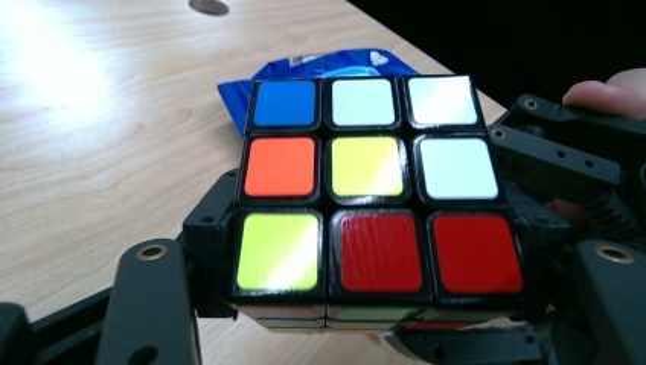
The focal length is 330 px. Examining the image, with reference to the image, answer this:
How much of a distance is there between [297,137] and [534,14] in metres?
0.970

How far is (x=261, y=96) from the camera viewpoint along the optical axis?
3.54 inches

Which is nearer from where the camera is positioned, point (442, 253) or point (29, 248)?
point (442, 253)

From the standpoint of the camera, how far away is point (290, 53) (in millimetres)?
398

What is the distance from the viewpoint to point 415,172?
77 mm

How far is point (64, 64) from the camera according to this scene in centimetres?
28.0

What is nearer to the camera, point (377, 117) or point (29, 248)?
point (377, 117)

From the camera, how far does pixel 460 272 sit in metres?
0.065

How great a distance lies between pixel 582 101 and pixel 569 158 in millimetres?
37

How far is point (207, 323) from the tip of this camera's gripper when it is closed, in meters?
0.130

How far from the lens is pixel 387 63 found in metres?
0.348

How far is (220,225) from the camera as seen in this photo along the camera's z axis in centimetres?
7.3

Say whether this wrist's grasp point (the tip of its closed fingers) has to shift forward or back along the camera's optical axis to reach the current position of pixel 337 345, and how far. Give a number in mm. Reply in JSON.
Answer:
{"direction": "forward", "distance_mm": 86}

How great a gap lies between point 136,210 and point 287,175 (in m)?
0.179

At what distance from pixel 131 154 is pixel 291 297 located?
22.5cm

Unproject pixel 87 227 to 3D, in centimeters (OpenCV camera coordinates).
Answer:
(-14.3, 2.7, 19.9)

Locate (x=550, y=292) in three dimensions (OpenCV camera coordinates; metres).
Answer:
(0.050, 0.024, 0.072)

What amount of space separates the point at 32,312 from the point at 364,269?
0.189 meters

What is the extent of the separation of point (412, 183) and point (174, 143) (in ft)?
0.757

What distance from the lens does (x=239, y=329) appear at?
18.8 centimetres

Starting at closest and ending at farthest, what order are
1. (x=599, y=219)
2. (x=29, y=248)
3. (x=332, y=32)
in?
(x=599, y=219) → (x=29, y=248) → (x=332, y=32)

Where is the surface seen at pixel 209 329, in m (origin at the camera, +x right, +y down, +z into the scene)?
(-0.063, 0.082, 0.183)

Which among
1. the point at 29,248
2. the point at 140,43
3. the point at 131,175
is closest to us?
the point at 29,248

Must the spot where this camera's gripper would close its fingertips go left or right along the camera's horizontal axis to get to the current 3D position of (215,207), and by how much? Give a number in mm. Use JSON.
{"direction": "left", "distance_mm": 36}

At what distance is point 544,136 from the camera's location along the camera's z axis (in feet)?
0.467

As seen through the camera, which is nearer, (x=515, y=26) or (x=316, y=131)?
(x=316, y=131)

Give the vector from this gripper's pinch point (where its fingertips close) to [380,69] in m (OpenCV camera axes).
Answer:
(0.050, -0.119, 0.230)
